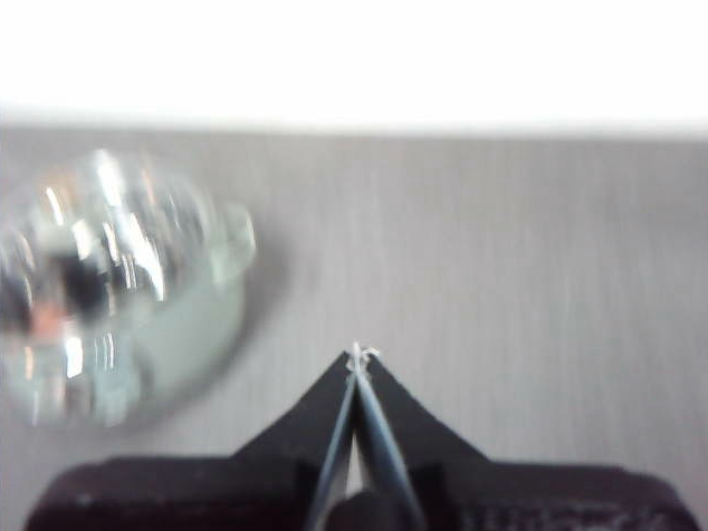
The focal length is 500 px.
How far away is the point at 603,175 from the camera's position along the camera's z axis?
0.712 meters

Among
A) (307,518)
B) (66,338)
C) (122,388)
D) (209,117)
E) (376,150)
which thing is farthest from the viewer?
(209,117)

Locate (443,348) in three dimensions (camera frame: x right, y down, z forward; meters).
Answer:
(0.095, 0.088, 0.530)

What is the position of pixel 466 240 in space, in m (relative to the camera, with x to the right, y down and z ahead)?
(0.144, -0.032, 0.644)

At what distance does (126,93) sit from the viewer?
2.918ft

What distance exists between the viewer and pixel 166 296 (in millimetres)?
436

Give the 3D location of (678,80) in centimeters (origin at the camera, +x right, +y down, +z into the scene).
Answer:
(46.9, -26.7, 72.1)

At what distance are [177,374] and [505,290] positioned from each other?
36.4cm

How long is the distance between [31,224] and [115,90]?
469 millimetres

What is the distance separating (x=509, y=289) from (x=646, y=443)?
205 mm

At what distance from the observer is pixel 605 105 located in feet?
2.515

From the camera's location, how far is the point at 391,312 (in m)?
0.571

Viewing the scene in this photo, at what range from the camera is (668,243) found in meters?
0.613

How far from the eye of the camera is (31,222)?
0.513 m

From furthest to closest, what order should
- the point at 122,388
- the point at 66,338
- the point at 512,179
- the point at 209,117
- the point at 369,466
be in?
the point at 209,117
the point at 512,179
the point at 122,388
the point at 66,338
the point at 369,466

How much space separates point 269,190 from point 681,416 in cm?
57.2

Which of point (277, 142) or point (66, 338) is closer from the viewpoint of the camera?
point (66, 338)

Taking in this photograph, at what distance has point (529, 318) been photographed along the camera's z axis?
548 mm

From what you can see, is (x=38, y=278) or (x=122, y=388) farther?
(x=38, y=278)

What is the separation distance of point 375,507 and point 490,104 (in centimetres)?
79.3

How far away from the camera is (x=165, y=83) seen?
0.863 meters

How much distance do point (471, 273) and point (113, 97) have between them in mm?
708

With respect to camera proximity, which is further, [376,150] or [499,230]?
[376,150]
